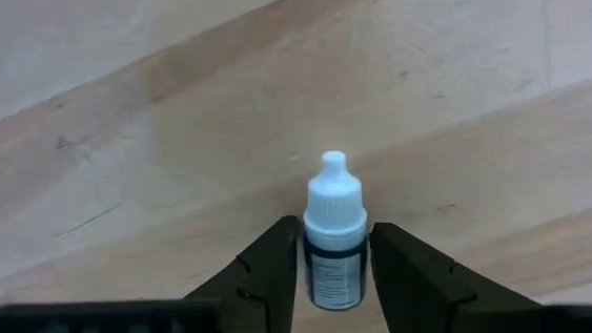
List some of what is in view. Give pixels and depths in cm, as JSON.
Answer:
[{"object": "white cap", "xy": [333, 195], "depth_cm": 8.9}]

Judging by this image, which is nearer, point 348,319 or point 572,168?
point 572,168

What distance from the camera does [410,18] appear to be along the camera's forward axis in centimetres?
8.5

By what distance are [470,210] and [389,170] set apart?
1.27 inches

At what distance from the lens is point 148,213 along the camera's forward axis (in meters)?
0.113

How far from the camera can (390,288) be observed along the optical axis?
0.083 meters

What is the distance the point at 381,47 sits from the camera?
8.8cm

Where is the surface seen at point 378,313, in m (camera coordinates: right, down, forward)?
(0.032, 0.058, 0.132)

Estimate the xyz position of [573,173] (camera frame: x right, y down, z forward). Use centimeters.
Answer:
(8.7, 0.2, 10.3)

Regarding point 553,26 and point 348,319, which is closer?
point 553,26

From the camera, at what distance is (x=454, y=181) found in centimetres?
10.5

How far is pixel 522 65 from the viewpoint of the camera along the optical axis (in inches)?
3.51

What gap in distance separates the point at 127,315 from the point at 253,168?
0.071 metres

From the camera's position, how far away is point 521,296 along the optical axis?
2.37 inches

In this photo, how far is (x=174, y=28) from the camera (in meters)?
0.087

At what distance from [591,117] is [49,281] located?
188mm

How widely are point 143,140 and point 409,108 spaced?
77 millimetres

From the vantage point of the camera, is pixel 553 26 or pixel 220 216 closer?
pixel 553 26
